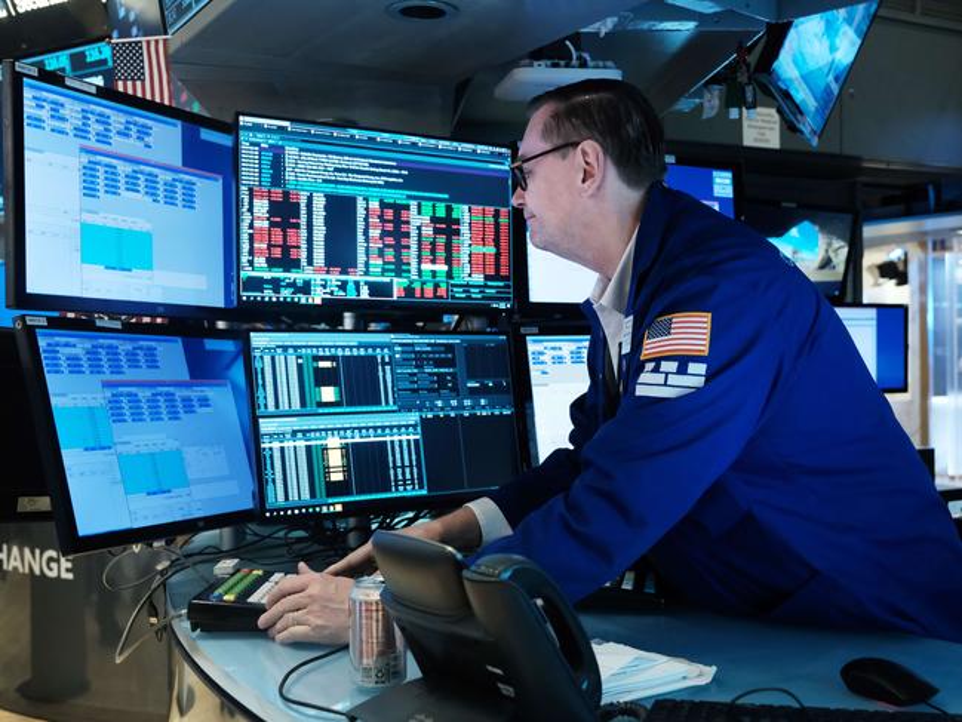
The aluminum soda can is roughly 6 centimeters across.
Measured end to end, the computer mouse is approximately 10 centimeters.
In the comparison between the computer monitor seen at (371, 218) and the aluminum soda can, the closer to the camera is the aluminum soda can.
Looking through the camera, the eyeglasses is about 219 centimeters away.
